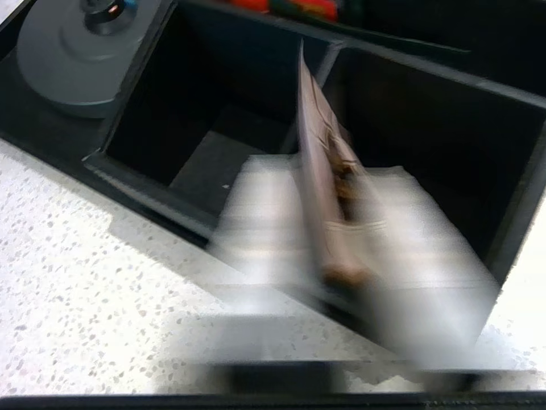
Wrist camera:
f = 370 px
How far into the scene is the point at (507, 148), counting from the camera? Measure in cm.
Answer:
13.2 centimeters.
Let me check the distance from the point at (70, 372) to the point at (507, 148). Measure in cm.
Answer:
23.1 centimeters.
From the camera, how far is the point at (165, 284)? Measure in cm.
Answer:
20.5 centimeters.
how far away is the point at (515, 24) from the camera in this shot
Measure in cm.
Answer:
12.8 centimeters.
